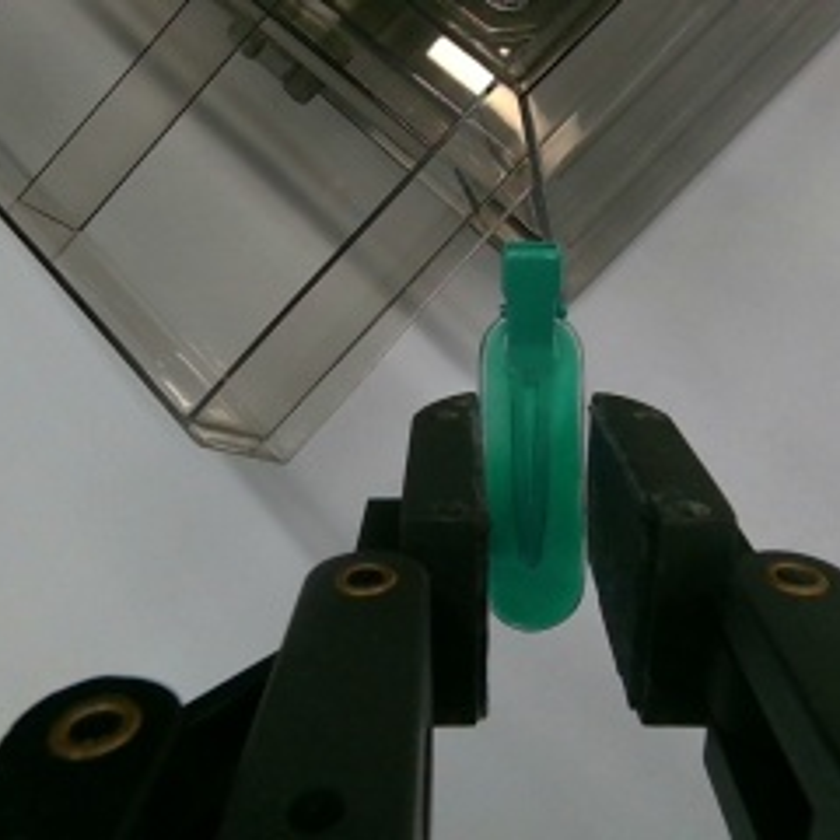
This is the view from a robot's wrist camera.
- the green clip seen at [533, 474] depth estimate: 9cm
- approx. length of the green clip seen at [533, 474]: 5cm
